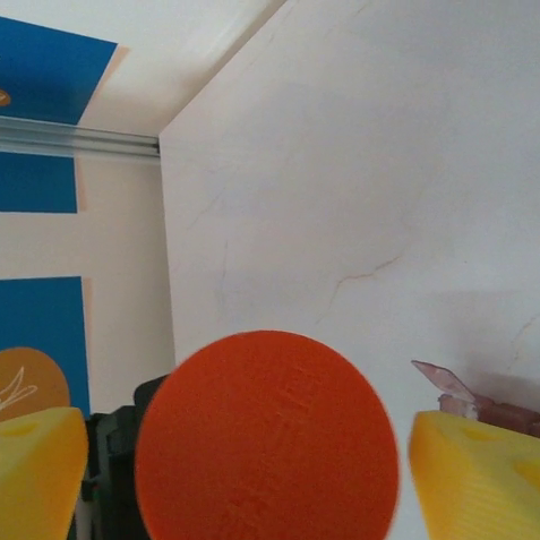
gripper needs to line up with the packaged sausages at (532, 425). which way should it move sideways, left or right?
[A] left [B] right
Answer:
B
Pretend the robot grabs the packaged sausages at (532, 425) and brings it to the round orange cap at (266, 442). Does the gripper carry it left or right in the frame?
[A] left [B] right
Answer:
A
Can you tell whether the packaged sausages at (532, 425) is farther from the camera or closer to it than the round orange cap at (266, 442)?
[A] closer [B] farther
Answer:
B
